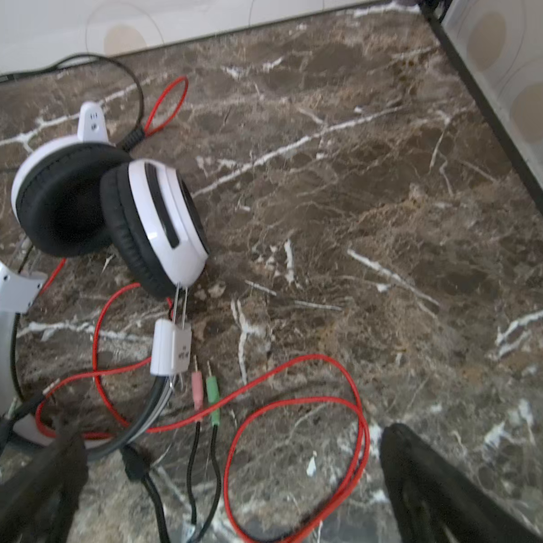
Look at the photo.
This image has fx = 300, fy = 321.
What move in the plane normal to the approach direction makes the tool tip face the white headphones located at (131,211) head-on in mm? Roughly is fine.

left: 64 / up: 30

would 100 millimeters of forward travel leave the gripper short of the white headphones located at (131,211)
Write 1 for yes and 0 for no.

1

